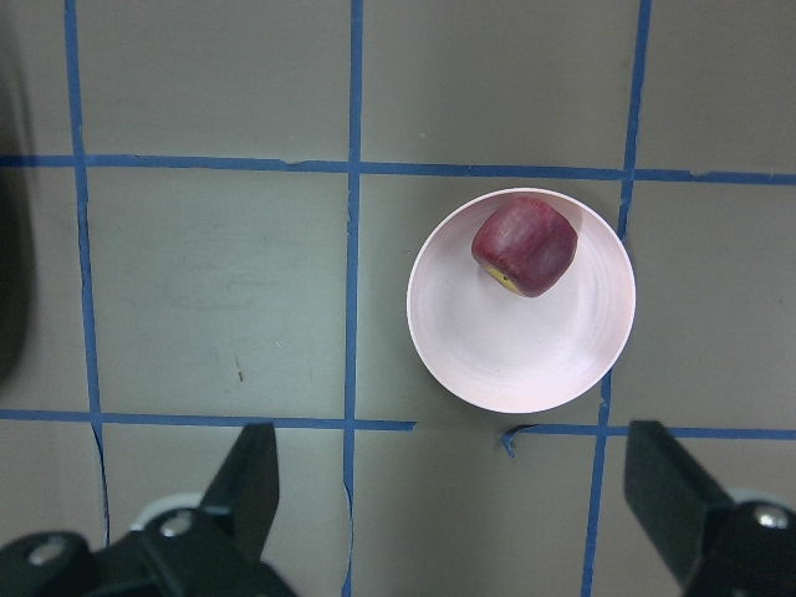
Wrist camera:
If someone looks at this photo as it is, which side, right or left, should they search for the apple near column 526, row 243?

right

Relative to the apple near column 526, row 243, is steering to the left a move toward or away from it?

away from

